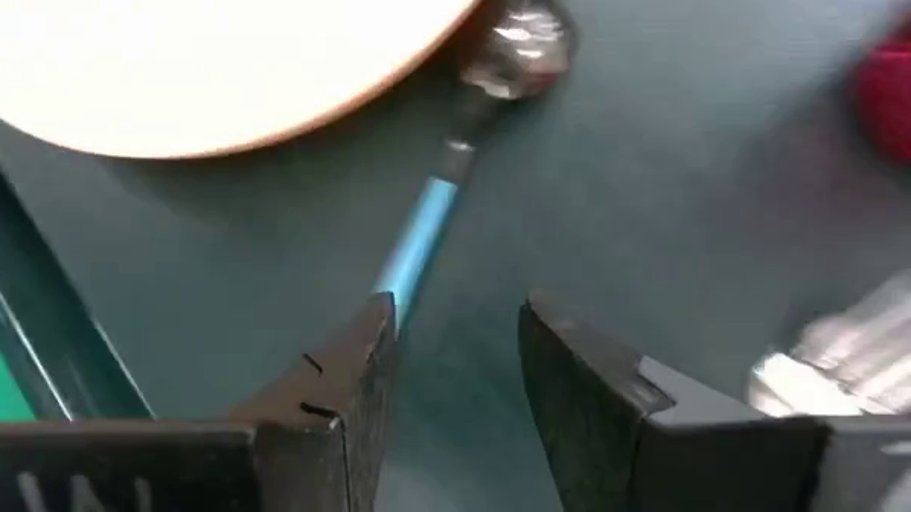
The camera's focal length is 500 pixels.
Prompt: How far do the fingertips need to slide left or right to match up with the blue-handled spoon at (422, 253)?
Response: 0.010 m left.

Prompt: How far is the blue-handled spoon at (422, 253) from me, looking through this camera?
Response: 0.162 m.

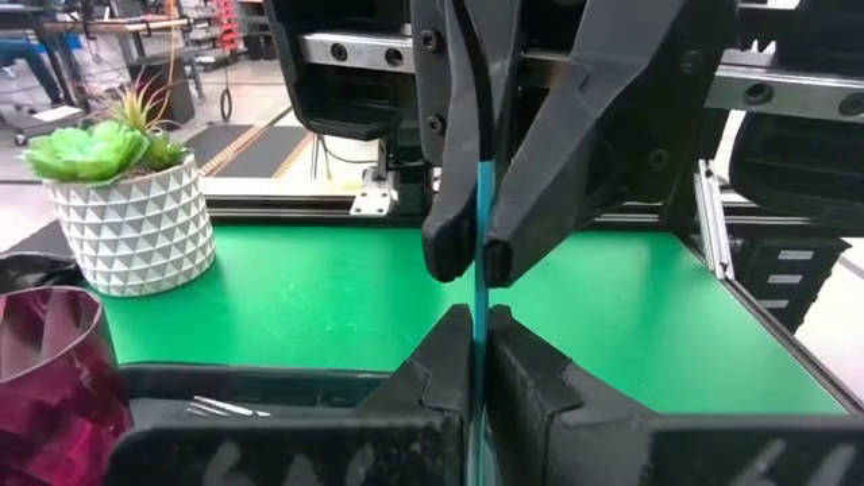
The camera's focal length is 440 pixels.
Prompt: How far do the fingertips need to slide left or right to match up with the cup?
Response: 0.234 m left.

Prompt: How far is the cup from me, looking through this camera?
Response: 0.250 m.

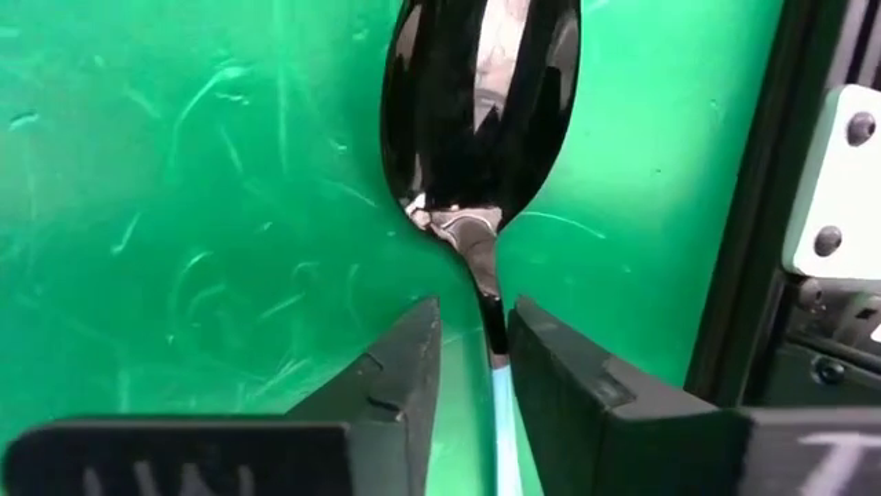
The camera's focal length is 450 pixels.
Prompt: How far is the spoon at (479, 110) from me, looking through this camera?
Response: 0.098 m.

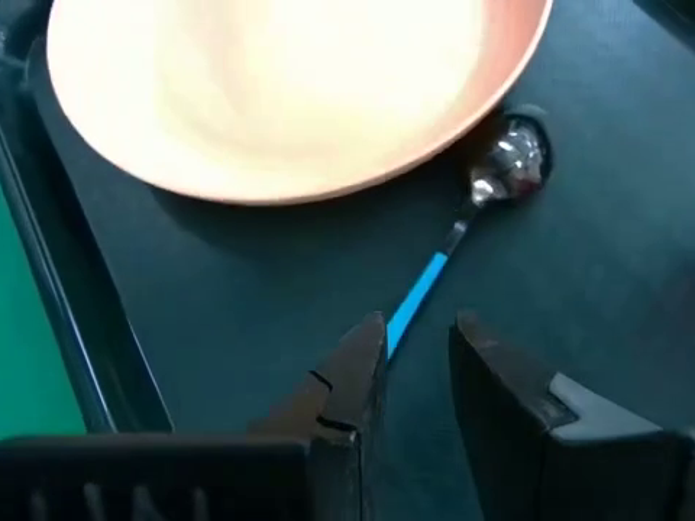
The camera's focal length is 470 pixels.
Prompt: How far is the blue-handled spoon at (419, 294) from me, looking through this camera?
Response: 0.193 m.

